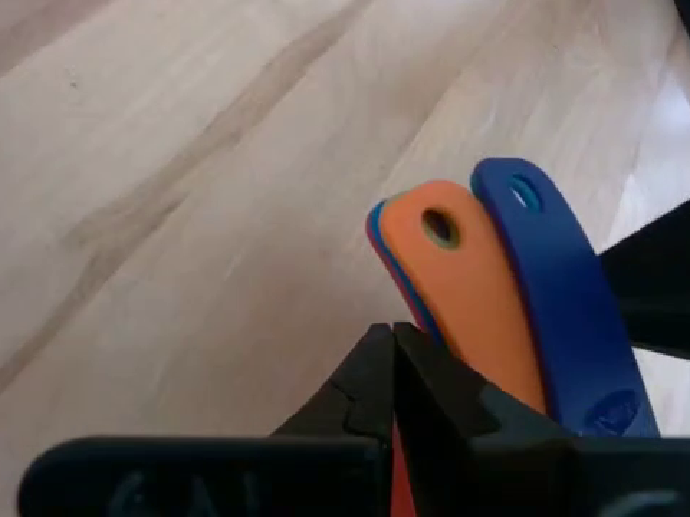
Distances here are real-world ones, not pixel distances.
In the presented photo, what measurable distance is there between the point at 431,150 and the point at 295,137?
66 mm

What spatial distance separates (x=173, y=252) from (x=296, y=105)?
65 millimetres

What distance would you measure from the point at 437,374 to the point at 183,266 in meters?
0.078

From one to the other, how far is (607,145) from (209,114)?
10.23 inches

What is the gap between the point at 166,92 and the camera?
0.417 feet

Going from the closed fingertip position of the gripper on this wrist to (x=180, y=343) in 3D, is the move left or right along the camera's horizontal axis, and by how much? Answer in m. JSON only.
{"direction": "left", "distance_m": 0.053}

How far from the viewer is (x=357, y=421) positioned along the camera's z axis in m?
0.061

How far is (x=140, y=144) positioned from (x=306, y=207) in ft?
0.172

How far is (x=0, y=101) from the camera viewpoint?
10.4 centimetres

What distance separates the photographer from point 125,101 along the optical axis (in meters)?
0.120

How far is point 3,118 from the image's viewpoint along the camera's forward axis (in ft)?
0.340

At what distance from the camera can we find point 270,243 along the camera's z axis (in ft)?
0.462

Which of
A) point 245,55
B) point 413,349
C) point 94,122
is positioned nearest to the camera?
point 413,349

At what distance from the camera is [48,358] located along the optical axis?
4.06 inches

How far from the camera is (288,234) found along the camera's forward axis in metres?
0.145

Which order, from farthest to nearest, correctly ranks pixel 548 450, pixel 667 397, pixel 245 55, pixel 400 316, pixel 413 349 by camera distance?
1. pixel 667 397
2. pixel 400 316
3. pixel 245 55
4. pixel 413 349
5. pixel 548 450

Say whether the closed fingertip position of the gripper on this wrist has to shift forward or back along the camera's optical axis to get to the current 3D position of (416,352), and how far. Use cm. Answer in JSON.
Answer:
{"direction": "back", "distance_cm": 2.4}

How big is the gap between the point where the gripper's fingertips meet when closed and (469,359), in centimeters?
2.2

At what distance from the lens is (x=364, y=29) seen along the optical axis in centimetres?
17.6

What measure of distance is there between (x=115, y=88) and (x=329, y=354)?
0.320 feet

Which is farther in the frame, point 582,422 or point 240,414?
point 240,414

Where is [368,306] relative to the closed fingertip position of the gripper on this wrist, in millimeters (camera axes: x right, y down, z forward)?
(-2, -2, 51)

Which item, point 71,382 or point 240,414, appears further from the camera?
point 240,414

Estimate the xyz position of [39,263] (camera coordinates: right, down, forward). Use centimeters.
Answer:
(-7.0, 0.1, 10.4)

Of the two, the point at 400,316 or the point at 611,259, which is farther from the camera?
the point at 400,316

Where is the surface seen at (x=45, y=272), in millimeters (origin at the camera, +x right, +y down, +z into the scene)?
(-69, 3, 105)

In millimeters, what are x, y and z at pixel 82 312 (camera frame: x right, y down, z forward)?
(-62, 13, 108)
